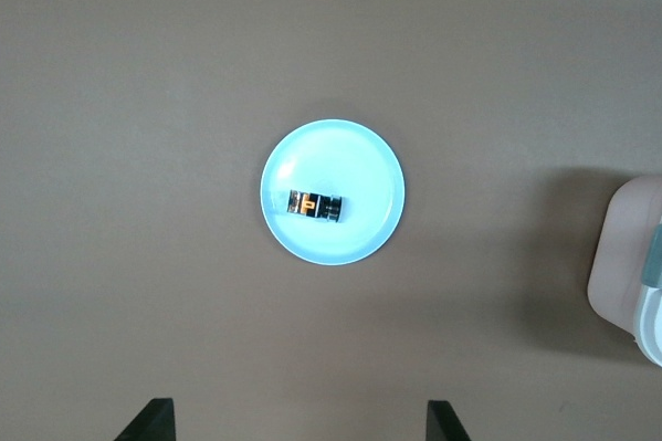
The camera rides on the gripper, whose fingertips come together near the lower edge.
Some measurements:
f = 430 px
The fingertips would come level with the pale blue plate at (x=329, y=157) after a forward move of 40.9 cm.
